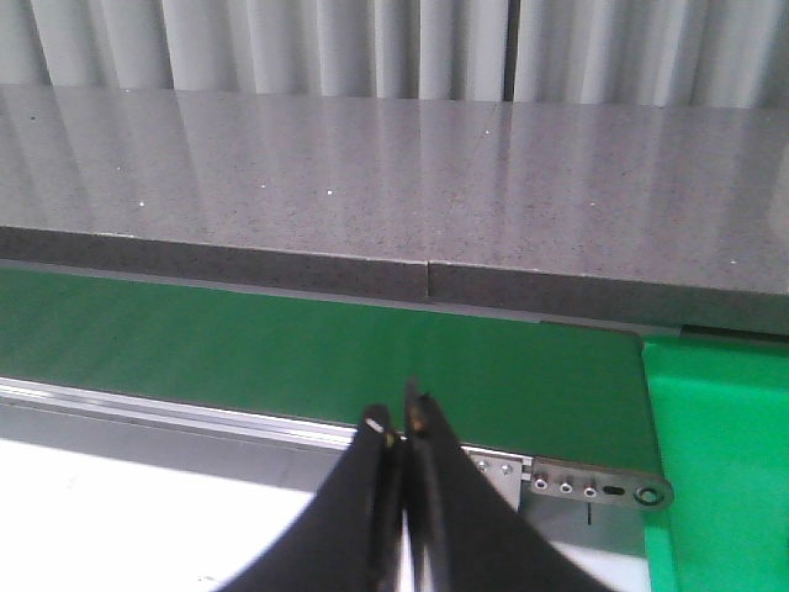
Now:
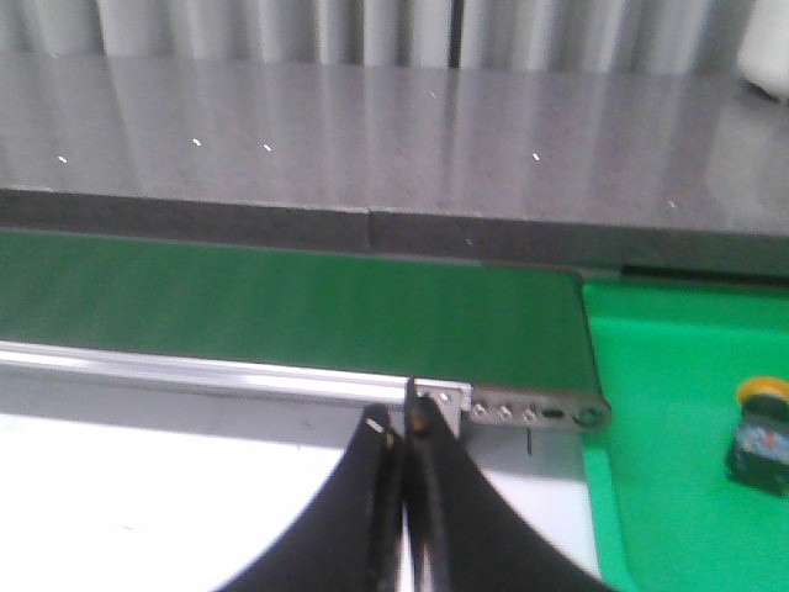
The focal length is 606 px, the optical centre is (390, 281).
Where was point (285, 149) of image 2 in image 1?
[345, 194]
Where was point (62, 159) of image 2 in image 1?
[140, 204]
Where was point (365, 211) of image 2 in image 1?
[424, 263]
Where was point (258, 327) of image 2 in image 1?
[323, 384]
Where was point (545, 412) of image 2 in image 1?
[605, 489]
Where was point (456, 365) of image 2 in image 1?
[515, 433]
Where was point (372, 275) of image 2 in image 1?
[431, 331]
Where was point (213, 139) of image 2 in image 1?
[277, 183]
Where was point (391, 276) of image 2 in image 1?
[449, 333]
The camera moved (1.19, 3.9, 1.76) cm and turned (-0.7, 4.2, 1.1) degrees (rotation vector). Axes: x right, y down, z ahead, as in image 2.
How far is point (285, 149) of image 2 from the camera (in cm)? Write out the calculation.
In image 1: (345, 194)
Lens distortion: small
Without the rotation = (345, 194) rotated by (0.7, -4.2, -1.1) degrees = (298, 187)
Shift in y = 187 - 149 = 38 px
Pixels from centre = 187 - 281 = -94 px
Depth = (focal length * move down - pixels from centre * move ahead) / shift = (606 * 3.9 - (-94) * 1.76) / 38 = (2363.4 - (-165.44)) / 38 = 2528.84 / 38 = 66.5 cm
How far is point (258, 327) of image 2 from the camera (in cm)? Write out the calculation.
In image 1: (323, 384)
Lens distortion: small
Without the rotation = (323, 384) rotated by (0.7, -4.2, -1.1) degrees = (280, 379)
Shift in y = 379 - 327 = 52 px
Pixels from centre = 379 - 281 = 98 px
Depth = (focal length * move down - pixels from centre * move ahead) / shift = (606 * 3.9 - 98 * 1.76) / 52 = (2363.4 - 172.48) / 52 = 2190.92 / 52 = 42.1 cm
